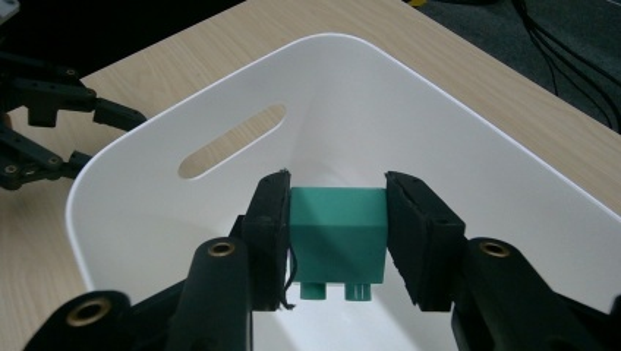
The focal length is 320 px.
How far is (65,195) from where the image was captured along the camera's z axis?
31.0 cm

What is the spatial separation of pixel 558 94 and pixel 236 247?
4.996 ft

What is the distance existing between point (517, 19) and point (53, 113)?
1755 mm

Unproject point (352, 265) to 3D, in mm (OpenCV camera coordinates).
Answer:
(13, 27, 95)

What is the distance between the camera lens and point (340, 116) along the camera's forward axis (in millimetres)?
239

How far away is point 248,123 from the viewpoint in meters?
0.348

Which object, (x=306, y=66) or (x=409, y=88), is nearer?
(x=409, y=88)

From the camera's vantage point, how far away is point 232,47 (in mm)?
410

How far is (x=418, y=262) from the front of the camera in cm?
7.6

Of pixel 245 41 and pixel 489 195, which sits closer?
pixel 489 195

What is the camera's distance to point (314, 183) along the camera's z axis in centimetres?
29.8

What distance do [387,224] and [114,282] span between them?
0.121m

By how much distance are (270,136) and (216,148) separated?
4.73 inches

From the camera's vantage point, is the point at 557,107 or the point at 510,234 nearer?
the point at 510,234

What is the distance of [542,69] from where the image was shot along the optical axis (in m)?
1.267

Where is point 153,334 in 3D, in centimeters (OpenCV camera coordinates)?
(-3.0, 3.1, 6.1)

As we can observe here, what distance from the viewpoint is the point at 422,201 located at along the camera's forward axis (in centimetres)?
8.1
